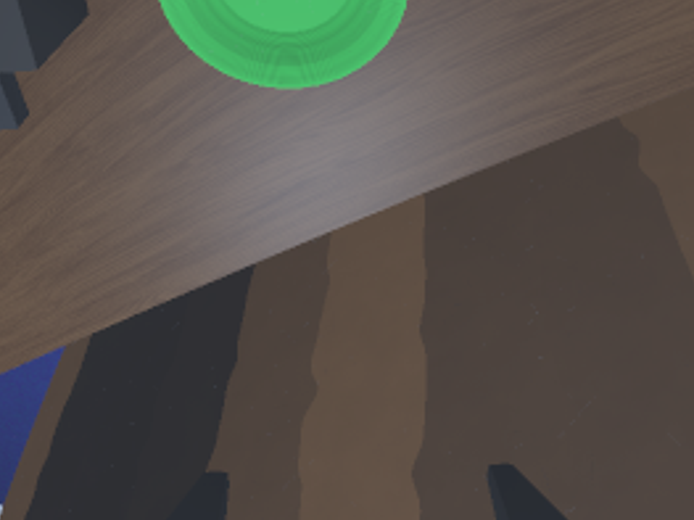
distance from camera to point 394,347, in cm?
Roughly 67.0 cm.
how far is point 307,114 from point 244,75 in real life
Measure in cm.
Roughly 6.5 cm.
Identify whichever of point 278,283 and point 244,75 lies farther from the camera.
Point 278,283.
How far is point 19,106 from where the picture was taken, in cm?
Roughly 46.0 cm.
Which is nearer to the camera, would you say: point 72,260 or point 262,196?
Point 262,196.
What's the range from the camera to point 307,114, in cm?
Roughly 46.6 cm.
